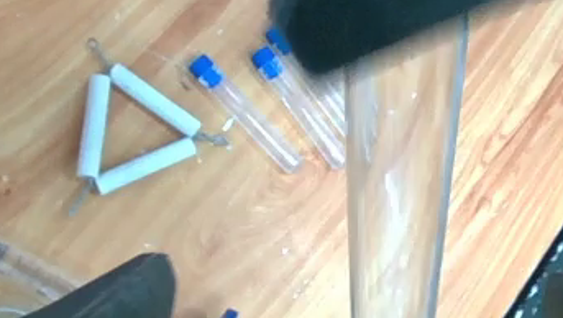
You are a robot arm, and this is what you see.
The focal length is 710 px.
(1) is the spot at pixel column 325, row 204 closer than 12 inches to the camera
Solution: No.
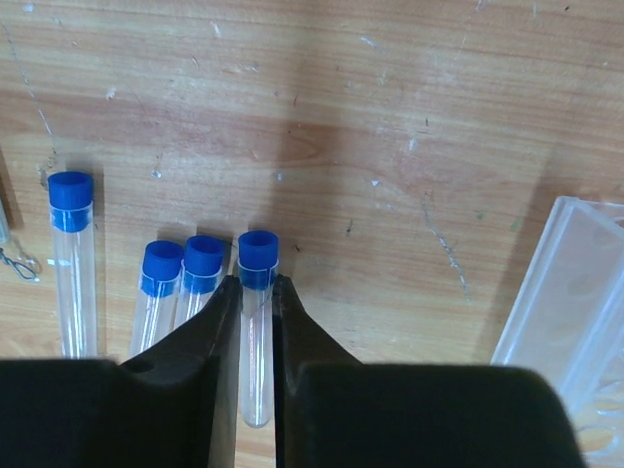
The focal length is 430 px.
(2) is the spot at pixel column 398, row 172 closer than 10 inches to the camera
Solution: Yes.
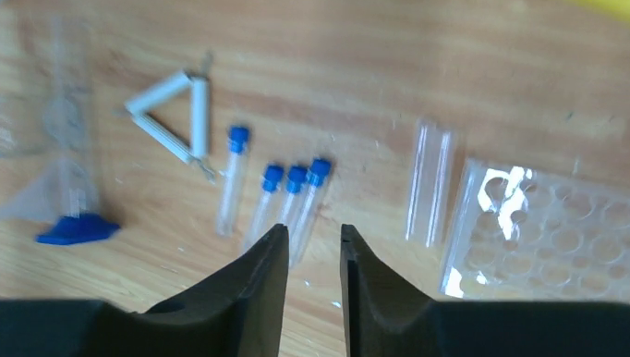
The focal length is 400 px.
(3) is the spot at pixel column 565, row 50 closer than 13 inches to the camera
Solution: Yes.
